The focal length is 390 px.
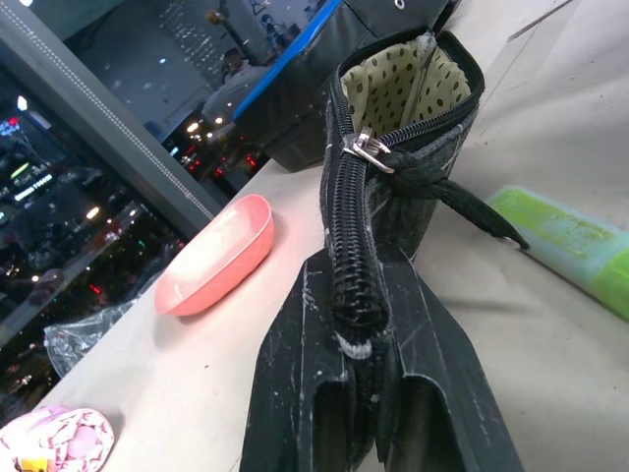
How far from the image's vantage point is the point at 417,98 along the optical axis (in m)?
0.18

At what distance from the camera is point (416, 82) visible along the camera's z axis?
0.17 meters

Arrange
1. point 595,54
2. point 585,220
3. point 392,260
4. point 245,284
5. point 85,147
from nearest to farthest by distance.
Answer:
point 392,260
point 585,220
point 595,54
point 245,284
point 85,147

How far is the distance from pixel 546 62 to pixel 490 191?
0.15 meters

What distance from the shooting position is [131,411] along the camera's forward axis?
31.8 cm

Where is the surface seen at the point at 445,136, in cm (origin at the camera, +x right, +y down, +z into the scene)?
(3.7, -3.0, 11.3)

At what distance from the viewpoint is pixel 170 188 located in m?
0.80

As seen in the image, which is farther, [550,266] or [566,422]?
[550,266]

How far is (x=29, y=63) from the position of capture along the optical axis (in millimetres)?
640

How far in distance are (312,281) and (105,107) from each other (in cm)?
75.1

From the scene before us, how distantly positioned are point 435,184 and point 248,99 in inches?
15.76

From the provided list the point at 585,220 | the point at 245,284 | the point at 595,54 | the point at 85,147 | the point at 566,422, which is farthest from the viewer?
the point at 85,147

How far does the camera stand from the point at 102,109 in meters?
0.69

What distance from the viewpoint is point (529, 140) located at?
0.24m

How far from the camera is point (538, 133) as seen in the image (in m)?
0.24

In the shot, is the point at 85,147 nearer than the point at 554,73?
No

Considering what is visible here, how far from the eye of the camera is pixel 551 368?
135 mm

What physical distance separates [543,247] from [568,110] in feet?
0.41

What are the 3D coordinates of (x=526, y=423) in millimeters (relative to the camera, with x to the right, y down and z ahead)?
(67, 59, 128)

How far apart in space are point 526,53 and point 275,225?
0.28m

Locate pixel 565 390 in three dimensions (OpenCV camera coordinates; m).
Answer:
(0.080, 0.048, 0.127)

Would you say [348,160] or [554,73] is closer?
[348,160]

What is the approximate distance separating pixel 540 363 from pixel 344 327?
11.0cm
